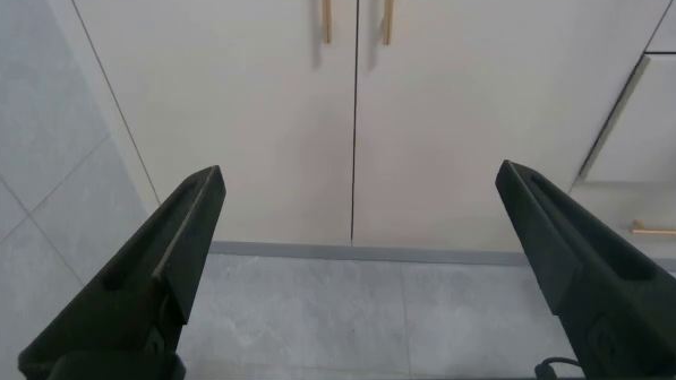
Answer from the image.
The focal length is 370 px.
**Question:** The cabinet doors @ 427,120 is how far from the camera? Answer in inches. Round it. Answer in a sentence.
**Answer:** The cabinet doors @ 427,120 sits 25 inches from the camera.

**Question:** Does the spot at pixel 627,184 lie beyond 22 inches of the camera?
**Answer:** yes

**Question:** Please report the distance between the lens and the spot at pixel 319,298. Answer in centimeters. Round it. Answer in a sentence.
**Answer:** Measured from the camera, the spot at pixel 319,298 is 91 centimeters away.

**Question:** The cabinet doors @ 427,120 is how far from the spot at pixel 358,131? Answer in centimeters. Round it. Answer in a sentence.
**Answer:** From the spot at pixel 358,131 to the cabinet doors @ 427,120 it is 12 centimeters.

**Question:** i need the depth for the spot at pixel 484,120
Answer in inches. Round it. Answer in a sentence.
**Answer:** The distance between the lens and the spot at pixel 484,120 is 25 inches.

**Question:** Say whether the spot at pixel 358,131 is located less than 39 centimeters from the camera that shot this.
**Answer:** no

